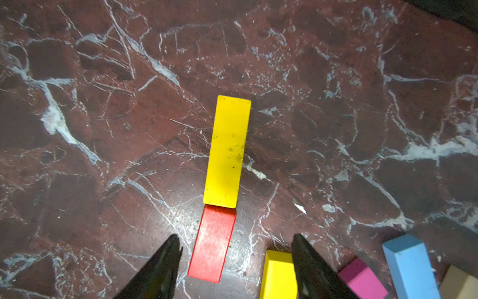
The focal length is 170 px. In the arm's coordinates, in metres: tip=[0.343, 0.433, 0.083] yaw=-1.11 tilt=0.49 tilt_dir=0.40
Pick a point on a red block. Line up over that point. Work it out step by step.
Red block: pixel (211, 246)
Spot straight below the gripper: (234, 209)
Error right in the image ≈ -0.020 m
Error up in the image ≈ -0.030 m
Image right, in the arm's axes = (cos(yaw), sin(yaw)) = (cos(-1.11), sin(-1.11)) = (0.445, -0.896)
Image up, in the arm's axes = (-sin(yaw), cos(yaw)) = (0.896, 0.445)
Move = error right × image right + error up × image up = -0.020 × (0.445, -0.896) + (-0.030) × (0.896, 0.445) = (-0.036, 0.005) m
Target = tip + move = (0.343, 0.433) + (-0.036, 0.005) = (0.307, 0.438) m
Distance to move = √((-0.036)² + 0.005²) = 0.036 m
Lined up before moving (within 0.02 m)? 0.036 ≥ 0.02, so no
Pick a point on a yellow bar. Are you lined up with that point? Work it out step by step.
Yellow bar: pixel (227, 151)
Spot straight below the gripper: (234, 209)
Error right in the image ≈ -0.007 m
Error up in the image ≈ 0.048 m
Image right, in the arm's axes = (cos(yaw), sin(yaw)) = (cos(-1.11), sin(-1.11)) = (0.445, -0.896)
Image up, in the arm's axes = (-sin(yaw), cos(yaw)) = (0.896, 0.445)
Move = error right × image right + error up × image up = -0.007 × (0.445, -0.896) + 0.048 × (0.896, 0.445) = (0.040, 0.028) m
Target = tip + move = (0.343, 0.433) + (0.040, 0.028) = (0.383, 0.461) m
Distance to move = √(0.040² + 0.028²) = 0.049 m
Lined up (within 0.02 m)? 0.049 ≥ 0.02, so no
